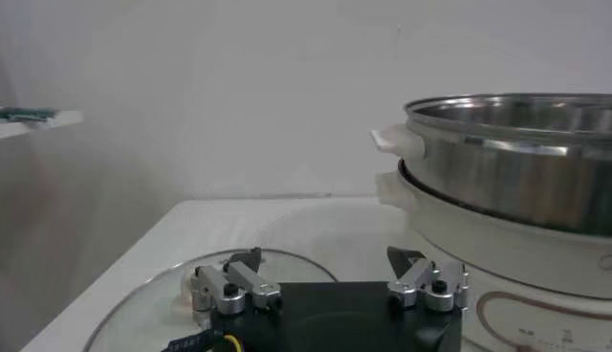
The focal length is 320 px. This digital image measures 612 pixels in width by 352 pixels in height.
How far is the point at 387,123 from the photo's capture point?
628 millimetres

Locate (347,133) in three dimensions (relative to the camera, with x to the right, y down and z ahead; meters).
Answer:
(0.078, -0.092, 0.638)

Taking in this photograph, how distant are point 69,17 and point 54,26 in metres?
0.037

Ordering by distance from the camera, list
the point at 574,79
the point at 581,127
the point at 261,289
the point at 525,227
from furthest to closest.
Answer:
1. the point at 574,79
2. the point at 581,127
3. the point at 525,227
4. the point at 261,289

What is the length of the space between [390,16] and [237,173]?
0.426 metres

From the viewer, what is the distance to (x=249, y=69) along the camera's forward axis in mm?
605

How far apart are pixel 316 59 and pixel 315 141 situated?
0.514 ft

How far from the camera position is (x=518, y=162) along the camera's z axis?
228 millimetres

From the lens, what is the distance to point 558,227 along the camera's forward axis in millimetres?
227

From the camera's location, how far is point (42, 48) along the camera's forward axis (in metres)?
0.606

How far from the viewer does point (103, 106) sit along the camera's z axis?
63.9cm

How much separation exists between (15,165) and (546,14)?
43.69 inches

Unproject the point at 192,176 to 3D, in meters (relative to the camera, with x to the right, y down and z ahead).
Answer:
(-0.253, -0.006, 0.682)

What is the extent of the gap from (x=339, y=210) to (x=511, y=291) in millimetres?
368

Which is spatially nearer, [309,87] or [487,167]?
[487,167]

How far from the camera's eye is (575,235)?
0.222m

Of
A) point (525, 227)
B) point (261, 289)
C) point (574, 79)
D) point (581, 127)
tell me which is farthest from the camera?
point (574, 79)

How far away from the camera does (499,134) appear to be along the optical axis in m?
0.233

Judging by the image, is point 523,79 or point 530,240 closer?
point 530,240

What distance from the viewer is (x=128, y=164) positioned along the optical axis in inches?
26.70

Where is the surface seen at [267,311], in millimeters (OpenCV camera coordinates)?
(-21, 65, 154)

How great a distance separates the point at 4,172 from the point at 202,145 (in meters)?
0.460
